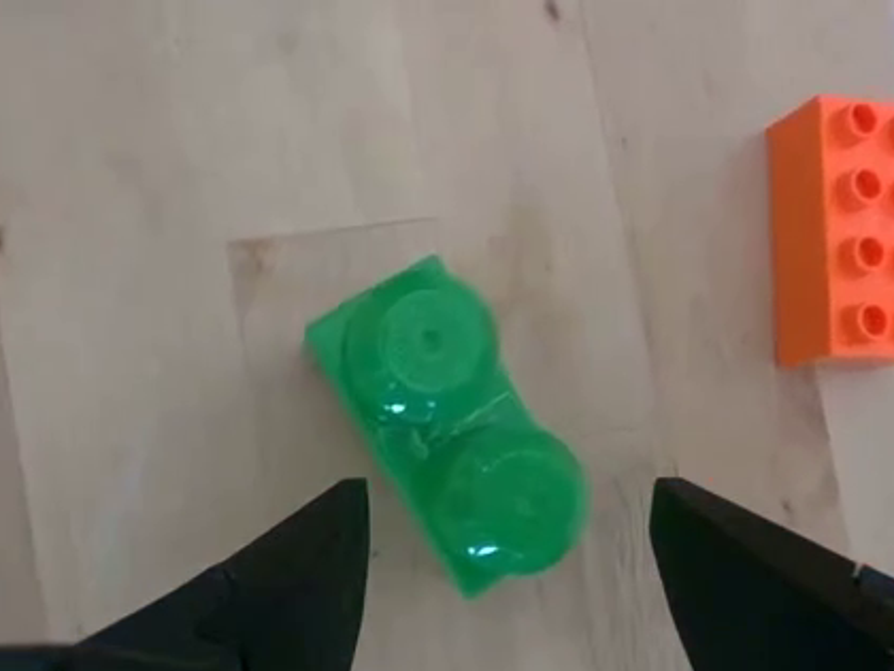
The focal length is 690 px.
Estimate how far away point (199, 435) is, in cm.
14.4
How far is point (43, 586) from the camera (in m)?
0.136
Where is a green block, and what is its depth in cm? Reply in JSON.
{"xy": [486, 471], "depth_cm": 12.0}
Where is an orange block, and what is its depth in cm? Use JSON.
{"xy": [850, 145], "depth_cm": 16.1}
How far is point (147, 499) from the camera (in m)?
0.141
